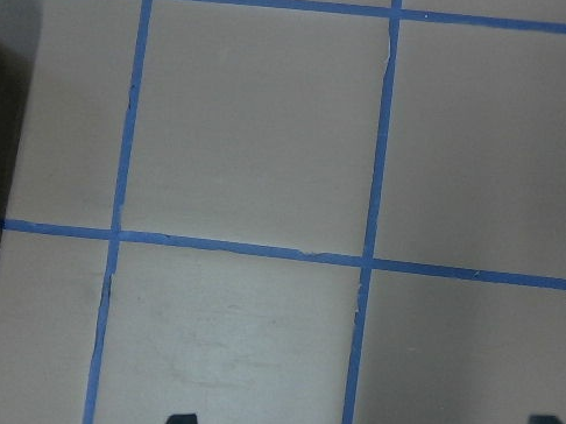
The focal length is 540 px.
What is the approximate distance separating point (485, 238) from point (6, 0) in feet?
1.689

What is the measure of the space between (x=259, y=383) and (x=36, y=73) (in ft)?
1.201

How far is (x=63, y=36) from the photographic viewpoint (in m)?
0.544

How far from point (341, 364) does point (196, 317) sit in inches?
5.59

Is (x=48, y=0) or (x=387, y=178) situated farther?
(x=48, y=0)

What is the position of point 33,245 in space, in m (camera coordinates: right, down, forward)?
(-0.237, 0.032, 0.529)

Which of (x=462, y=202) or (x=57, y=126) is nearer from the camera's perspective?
(x=462, y=202)

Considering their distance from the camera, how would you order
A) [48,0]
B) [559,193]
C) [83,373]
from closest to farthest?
[559,193], [83,373], [48,0]

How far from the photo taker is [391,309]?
48.8cm

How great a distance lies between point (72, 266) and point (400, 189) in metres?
0.317

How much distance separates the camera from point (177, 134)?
524 millimetres

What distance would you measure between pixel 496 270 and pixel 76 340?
397 millimetres

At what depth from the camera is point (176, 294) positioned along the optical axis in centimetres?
51.1

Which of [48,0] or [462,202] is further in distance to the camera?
[48,0]

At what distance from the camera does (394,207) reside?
496mm

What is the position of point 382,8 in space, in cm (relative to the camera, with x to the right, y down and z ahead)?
(9.4, -19.2, 51.4)

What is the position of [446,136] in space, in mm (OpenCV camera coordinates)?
(152, -70, 497)

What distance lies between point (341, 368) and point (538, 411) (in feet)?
0.595

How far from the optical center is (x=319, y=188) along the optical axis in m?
0.505

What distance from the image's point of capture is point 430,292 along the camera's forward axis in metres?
0.486

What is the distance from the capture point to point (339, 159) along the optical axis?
506 millimetres

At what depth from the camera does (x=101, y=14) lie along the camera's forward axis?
21.33 inches

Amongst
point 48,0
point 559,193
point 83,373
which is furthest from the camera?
point 48,0
